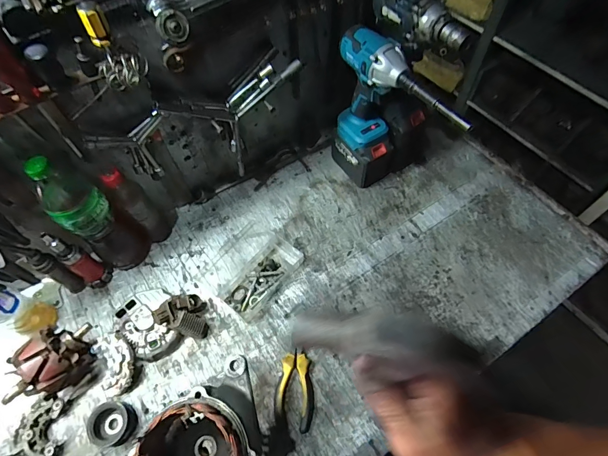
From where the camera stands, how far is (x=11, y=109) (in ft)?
1.375

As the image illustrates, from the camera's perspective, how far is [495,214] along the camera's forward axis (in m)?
0.727

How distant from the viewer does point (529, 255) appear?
2.232 feet

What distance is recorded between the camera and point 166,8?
43.0cm

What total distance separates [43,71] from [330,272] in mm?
505

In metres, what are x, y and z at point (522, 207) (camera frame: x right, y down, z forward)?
(0.442, -0.041, 0.732)

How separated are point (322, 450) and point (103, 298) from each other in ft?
1.522

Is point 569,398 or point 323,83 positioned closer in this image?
point 323,83

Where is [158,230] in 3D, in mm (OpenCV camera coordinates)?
(-283, 6, 707)

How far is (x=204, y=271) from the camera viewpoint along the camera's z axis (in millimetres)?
687

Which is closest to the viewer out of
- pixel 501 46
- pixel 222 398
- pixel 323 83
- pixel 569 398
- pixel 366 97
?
pixel 222 398

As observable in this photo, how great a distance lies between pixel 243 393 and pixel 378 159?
1.606ft

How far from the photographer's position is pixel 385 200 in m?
0.751

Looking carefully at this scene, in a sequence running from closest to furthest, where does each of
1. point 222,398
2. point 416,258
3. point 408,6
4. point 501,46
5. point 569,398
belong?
point 222,398
point 408,6
point 416,258
point 501,46
point 569,398

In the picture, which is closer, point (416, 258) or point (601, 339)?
point (416, 258)

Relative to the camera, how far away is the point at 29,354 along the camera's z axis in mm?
537

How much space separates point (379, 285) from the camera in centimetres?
66.1

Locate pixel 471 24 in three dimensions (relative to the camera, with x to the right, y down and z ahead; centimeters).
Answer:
(63.0, -76.6, 136.2)

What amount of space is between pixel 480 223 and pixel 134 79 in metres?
0.645

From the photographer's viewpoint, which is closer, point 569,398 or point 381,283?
point 381,283

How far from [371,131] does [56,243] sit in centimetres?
57.3

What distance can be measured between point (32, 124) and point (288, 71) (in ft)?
1.166

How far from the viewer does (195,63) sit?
1.778ft
